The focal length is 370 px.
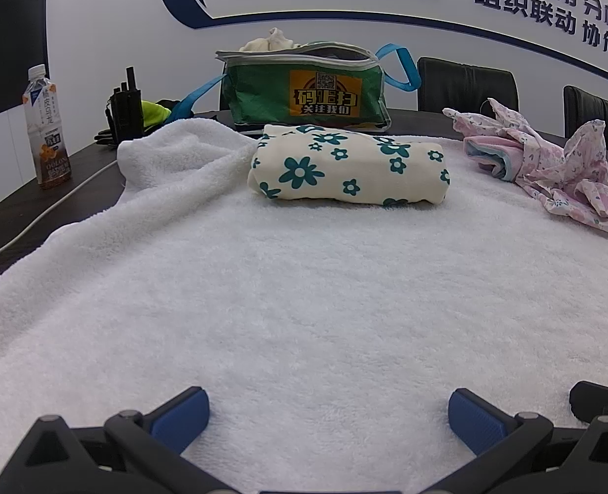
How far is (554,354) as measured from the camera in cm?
15.5

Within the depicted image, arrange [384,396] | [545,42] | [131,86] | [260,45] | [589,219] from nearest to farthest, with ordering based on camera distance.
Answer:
1. [384,396]
2. [589,219]
3. [131,86]
4. [260,45]
5. [545,42]

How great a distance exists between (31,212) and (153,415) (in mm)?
458

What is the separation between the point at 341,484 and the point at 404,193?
0.241m

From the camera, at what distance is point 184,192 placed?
0.304 metres

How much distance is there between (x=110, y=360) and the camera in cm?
16.2

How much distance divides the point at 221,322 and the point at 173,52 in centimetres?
260.4

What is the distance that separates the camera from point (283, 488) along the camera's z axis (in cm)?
10.7

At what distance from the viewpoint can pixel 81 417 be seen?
130 mm

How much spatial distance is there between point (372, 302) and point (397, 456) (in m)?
0.095

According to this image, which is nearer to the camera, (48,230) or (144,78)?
(48,230)

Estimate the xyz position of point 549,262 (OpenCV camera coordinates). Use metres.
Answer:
(0.186, 0.005, 0.234)

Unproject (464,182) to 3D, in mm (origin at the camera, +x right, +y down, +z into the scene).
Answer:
(175, -76, 373)

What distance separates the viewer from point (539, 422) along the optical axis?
2.93 inches

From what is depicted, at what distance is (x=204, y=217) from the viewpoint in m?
0.302

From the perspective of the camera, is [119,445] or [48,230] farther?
[48,230]

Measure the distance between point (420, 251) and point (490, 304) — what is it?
0.216 feet

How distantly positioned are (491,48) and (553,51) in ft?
1.742

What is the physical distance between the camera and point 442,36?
2064 mm

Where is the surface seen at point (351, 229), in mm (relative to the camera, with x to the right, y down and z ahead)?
(35, -13, 275)

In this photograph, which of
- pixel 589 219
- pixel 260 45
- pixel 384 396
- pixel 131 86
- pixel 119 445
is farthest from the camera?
pixel 260 45

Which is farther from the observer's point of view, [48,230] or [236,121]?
[236,121]

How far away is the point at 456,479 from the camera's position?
0.056 m
